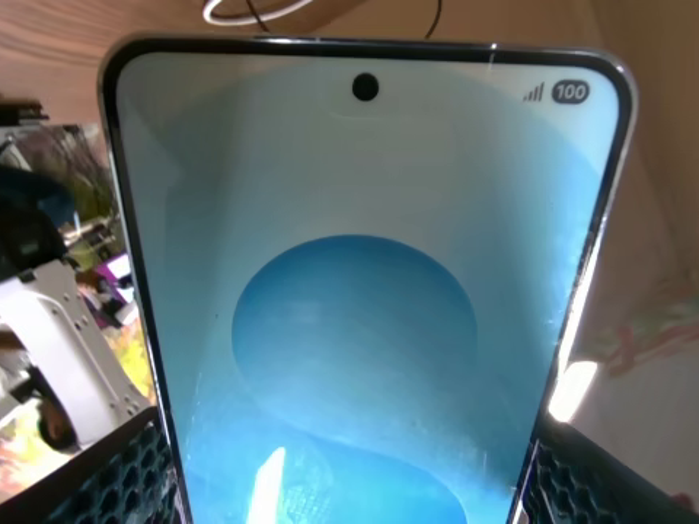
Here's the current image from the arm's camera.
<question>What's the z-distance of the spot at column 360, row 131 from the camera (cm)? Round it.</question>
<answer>~6 cm</answer>
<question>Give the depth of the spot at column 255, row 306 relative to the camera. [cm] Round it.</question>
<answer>~7 cm</answer>
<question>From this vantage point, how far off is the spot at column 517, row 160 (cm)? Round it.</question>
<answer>~6 cm</answer>
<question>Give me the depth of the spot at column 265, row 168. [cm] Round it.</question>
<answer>~6 cm</answer>
